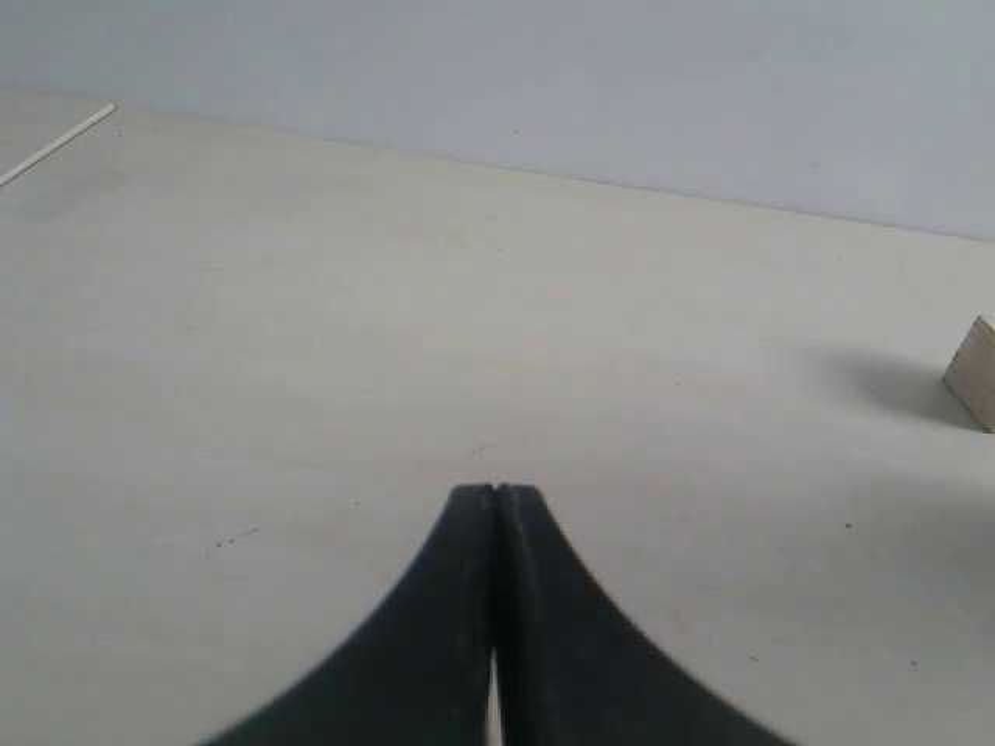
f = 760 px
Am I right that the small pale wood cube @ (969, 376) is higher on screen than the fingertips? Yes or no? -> Yes
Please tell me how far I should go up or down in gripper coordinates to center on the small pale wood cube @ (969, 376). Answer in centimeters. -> Down 11.3 cm
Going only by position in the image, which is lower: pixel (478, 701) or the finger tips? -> Pixel (478, 701)
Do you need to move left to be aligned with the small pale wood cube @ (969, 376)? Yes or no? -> No
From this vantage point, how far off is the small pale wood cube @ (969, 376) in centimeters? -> 46.4 cm
